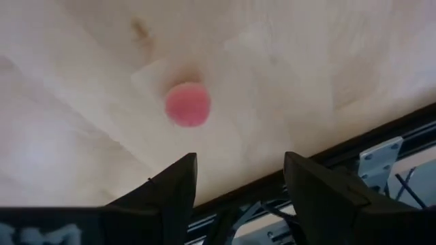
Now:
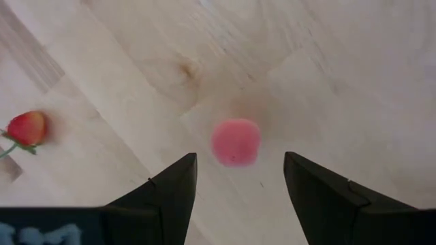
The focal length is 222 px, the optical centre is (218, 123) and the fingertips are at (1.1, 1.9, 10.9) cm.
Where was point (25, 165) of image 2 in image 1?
out of view
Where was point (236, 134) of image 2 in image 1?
[191, 101]
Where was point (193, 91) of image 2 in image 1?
[145, 50]
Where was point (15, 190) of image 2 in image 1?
out of view
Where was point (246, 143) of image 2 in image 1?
[200, 110]
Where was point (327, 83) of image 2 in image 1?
[267, 55]
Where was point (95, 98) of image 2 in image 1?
out of view
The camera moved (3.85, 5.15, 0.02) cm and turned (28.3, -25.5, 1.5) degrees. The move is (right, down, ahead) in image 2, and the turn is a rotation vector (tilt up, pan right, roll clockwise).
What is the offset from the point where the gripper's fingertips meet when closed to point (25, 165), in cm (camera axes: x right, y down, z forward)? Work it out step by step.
Match in image 1: out of view, so can't triangulate
Depth by eye ≈ 18.7 cm
Right of the camera ≈ -16.6 cm
Down from the camera ≈ 3.6 cm
Offset = (right, down, depth) − fingertips = (-16.6, 3.6, 18.7) − (1.1, 1.9, 10.9) = (-17.7, 1.7, 7.8) cm
If I closed now, would that point be between the fingertips? no
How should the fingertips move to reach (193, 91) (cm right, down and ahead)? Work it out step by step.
Match in image 1: (145, 50)
Lens distortion: small
With the camera's turn undone = (145, 50) rotated by (-28.3, 25.5, -1.5) degrees = (249, 165)
Disparity in y = 165 − 91 = 74 px
Pixels from centre = 165 − 123 = 42 px
Depth = (focal length × move down − pixels from centre × move ahead) ÷ disparity = (222 × 5.15 − 42 × 0.02) ÷ 74 = (1143.3 − 0.84) ÷ 74 = 1142.46 ÷ 74 = 15.4 cm
Right of the camera = (x − centre x) × depth ÷ focal length = (193 − 218) × 15.4 ÷ 222 = -1.7 cm
Down from the camera = (y − centre y) × depth ÷ focal length = (91 − 123) × 15.4 ÷ 222 = -2.2 cm
Offset = (right, down, depth) − fingertips = (-1.7, -2.2, 15.4) − (1.1, 1.9, 10.9) = (-2.8, -4.1, 4.5) cm
If I closed now, would that point be between the fingertips? no
